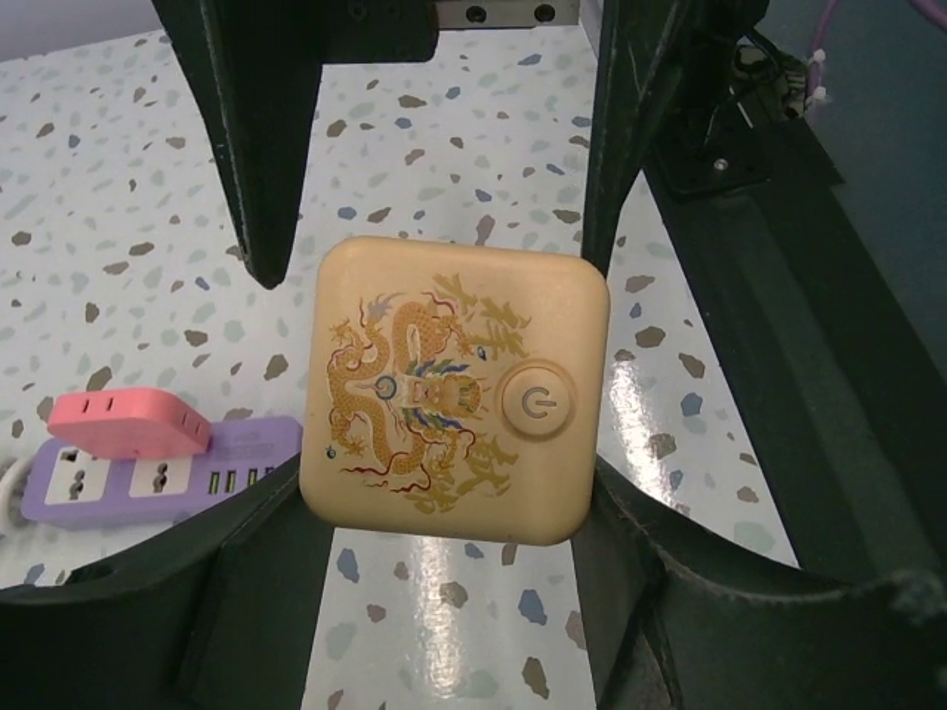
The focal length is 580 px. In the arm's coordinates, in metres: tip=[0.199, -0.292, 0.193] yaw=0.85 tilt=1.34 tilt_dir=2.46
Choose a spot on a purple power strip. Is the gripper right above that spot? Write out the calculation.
Purple power strip: pixel (110, 494)
Where the gripper would land: (451, 454)
Offset right in the image ≈ -0.221 m
Offset up in the image ≈ 0.036 m, after correcting for the viewing angle (in raw pixels, the point is below the landing spot)
Image right, in the arm's axes = (cos(yaw), sin(yaw)) = (cos(0.85), sin(0.85)) = (0.660, 0.751)
Image up, in the arm's axes = (-sin(yaw), cos(yaw)) = (-0.751, 0.660)
Move = offset right × image right + offset up × image up = -0.221 × (0.660, 0.751) + 0.036 × (-0.751, 0.660) = (-0.173, -0.142) m
New position = tip + move = (0.199, -0.292) + (-0.173, -0.142) = (0.026, -0.434) m
Distance to move = √((-0.173)² + (-0.142)²) = 0.224 m
Lined up (within 0.02 m)? 0.224 ≥ 0.02, so no
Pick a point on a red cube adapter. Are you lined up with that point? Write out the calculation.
Red cube adapter: pixel (139, 422)
Where the gripper would land: (451, 454)
Offset right in the image ≈ -0.173 m
Offset up in the image ≈ 0.057 m
Image right, in the arm's axes = (cos(yaw), sin(yaw)) = (cos(0.85), sin(0.85)) = (0.660, 0.751)
Image up, in the arm's axes = (-sin(yaw), cos(yaw)) = (-0.751, 0.660)
Move = offset right × image right + offset up × image up = -0.173 × (0.660, 0.751) + 0.057 × (-0.751, 0.660) = (-0.157, -0.092) m
New position = tip + move = (0.199, -0.292) + (-0.157, -0.092) = (0.042, -0.384) m
Distance to move = √((-0.157)² + (-0.092)²) = 0.182 m
Lined up (within 0.02 m)? 0.182 ≥ 0.02, so no
